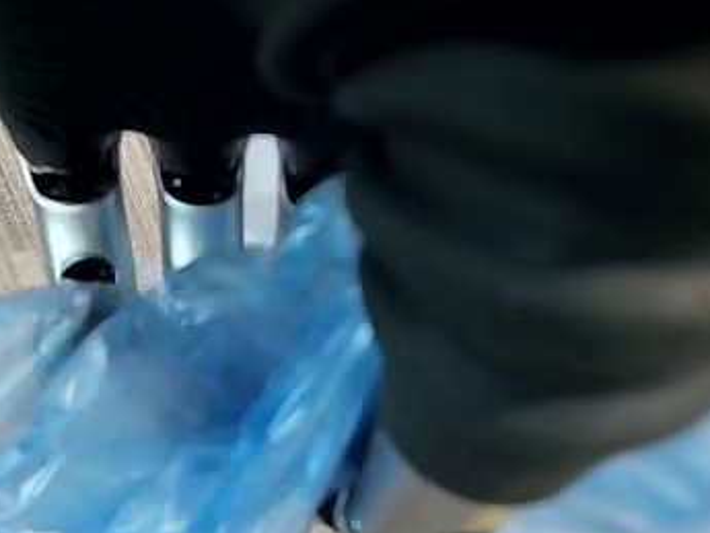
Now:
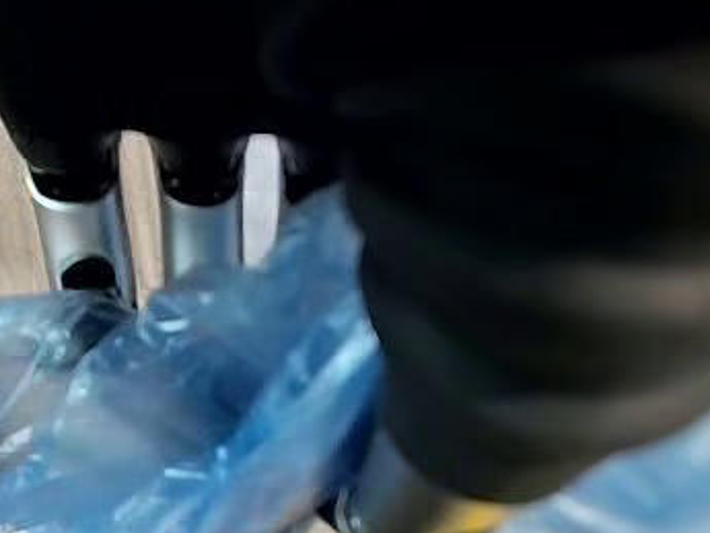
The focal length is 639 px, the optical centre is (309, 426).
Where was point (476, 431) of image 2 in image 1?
on the gripper
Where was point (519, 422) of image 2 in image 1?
on the gripper
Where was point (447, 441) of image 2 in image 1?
on the gripper
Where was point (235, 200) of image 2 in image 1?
on the gripper
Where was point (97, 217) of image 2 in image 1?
on the gripper
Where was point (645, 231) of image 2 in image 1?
on the gripper
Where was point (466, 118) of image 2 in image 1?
on the gripper
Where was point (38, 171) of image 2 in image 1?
on the gripper
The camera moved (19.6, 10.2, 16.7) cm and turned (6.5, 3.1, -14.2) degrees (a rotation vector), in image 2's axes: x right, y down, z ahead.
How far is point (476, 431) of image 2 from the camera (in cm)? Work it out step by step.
Same point in image 1: it moves with the camera, so can't triangulate
Estimated depth ≈ 6.7 cm
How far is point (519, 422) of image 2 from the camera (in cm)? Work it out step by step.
Same point in image 1: it moves with the camera, so can't triangulate
Estimated depth ≈ 6.3 cm
